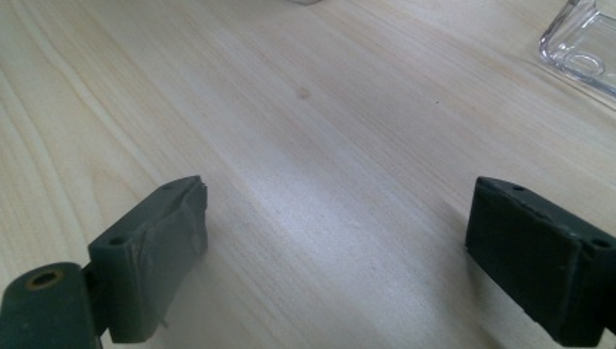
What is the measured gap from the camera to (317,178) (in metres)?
0.111

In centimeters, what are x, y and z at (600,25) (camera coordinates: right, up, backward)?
(13.6, 6.9, -14.6)

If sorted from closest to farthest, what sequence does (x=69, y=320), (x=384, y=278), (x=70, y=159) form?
1. (x=69, y=320)
2. (x=384, y=278)
3. (x=70, y=159)

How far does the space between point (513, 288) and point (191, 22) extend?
16.7 centimetres

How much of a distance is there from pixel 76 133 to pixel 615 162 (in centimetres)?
20.1

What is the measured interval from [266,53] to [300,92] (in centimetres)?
2.8

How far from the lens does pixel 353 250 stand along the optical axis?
99 millimetres

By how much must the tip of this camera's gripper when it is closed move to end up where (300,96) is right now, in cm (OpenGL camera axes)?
(-1.2, 3.8, -1.7)

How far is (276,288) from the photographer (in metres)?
0.094

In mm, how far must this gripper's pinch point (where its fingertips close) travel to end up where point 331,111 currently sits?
34

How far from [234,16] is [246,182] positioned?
0.307 ft

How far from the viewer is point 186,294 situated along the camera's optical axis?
0.304ft

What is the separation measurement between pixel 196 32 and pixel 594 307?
6.64 inches

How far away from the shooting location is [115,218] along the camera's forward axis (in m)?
0.105

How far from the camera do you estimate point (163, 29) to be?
152 millimetres

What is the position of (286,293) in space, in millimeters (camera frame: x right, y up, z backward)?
(-6, -35, -93)

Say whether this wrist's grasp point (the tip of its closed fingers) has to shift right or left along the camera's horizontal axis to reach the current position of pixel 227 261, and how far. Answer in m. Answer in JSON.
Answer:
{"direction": "left", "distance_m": 0.034}

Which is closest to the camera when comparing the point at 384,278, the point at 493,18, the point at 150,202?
the point at 150,202

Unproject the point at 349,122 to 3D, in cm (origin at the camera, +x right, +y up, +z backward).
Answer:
(1.6, 2.0, -12.3)

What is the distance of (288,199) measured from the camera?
4.23 inches

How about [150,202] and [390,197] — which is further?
[390,197]

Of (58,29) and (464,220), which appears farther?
(58,29)

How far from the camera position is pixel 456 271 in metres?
0.095

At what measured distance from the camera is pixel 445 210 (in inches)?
4.13

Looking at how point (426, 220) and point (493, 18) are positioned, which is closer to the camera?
point (426, 220)

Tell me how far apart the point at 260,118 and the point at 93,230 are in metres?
0.069

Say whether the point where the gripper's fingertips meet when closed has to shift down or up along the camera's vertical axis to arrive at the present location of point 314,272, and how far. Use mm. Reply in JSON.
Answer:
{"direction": "down", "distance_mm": 23}
